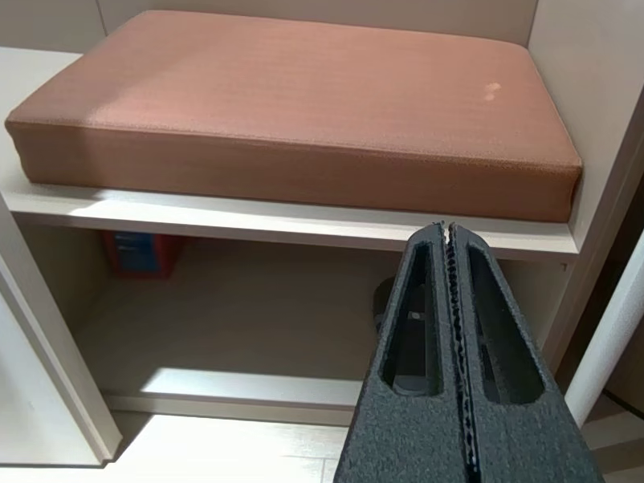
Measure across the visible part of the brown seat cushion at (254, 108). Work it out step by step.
True span ≈ 65.9 cm
Opposite edges: (35, 91), (567, 133)
Apparent span = √((567 - 35)² + (133 - 91)²) = 534 px
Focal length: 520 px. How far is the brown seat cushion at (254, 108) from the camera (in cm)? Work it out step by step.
Depth = focal length × true span / apparent span = 520 × 65.9 / 534 = 64.2 cm
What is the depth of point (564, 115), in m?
0.700
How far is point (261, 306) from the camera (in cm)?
98.3
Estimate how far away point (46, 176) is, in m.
0.633
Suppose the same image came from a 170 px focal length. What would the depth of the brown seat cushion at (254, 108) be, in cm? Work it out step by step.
Depth = focal length × true span / apparent span = 170 × 65.9 / 534 = 21.0 cm
